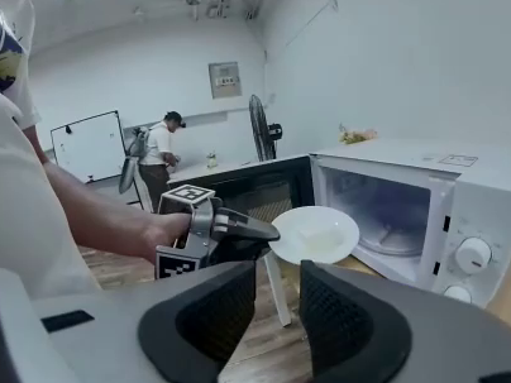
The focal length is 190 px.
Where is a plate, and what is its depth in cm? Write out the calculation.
Pixel: (323, 235)
Edge pixels: (281, 236), (358, 233)
Apparent size = √((358 - 281)² + (236 - 233)²) = 77 px
Real size ≈ 12.1 cm
Depth = focal length · real size / apparent size = 190 · 12.1 / 77 = 29.9 cm
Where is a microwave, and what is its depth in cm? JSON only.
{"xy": [438, 212], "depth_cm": 21.6}
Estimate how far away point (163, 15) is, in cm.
199.8
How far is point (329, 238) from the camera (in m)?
0.29
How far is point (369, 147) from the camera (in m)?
0.45
